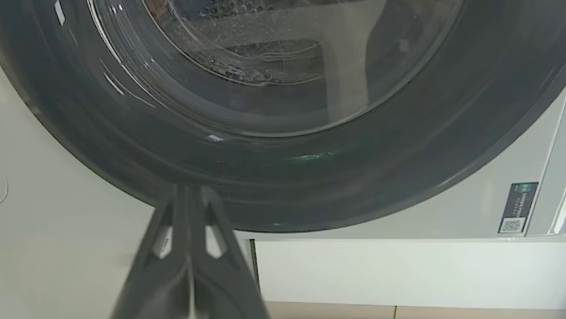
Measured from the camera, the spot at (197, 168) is 0.441 meters away.
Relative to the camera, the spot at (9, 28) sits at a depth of 0.345 meters.
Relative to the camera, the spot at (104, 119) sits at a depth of 0.405 meters.
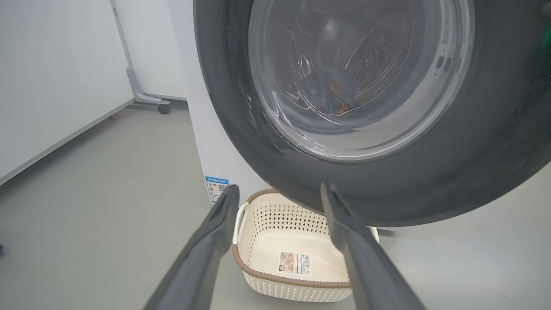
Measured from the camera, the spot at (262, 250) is 0.515 meters away.
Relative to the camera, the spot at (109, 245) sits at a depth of 0.446 meters.
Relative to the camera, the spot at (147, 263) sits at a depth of 0.442 meters.
